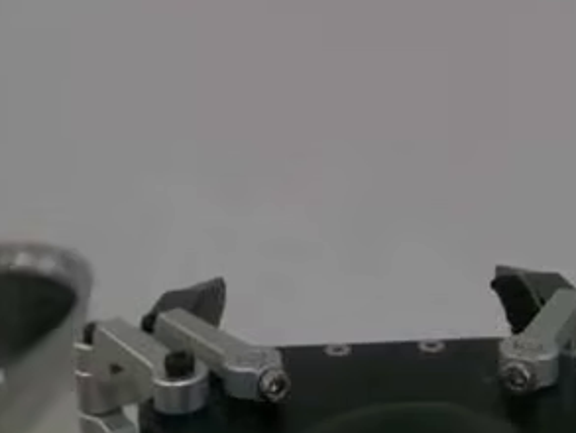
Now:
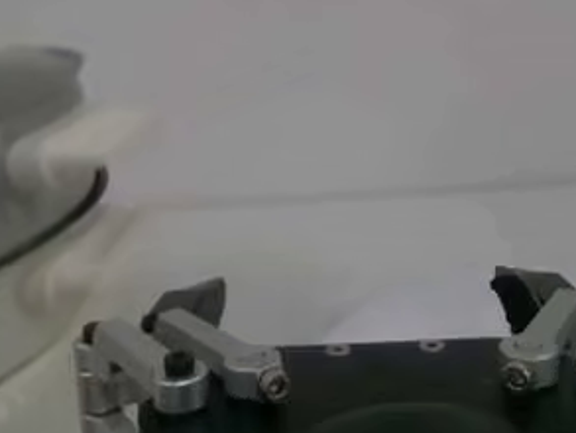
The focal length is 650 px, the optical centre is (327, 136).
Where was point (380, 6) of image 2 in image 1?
[547, 159]
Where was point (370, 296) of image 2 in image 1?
out of view
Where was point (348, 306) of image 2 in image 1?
out of view
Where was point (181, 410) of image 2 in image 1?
on the gripper
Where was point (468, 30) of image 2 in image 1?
out of view
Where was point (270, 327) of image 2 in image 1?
out of view
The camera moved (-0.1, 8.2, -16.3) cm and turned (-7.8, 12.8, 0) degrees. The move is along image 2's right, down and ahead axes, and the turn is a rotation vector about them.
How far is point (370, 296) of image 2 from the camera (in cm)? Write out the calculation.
In image 1: out of view, so can't triangulate
Depth ≈ 52.5 cm
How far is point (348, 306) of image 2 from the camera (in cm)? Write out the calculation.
In image 1: out of view, so can't triangulate
Depth ≈ 51.1 cm
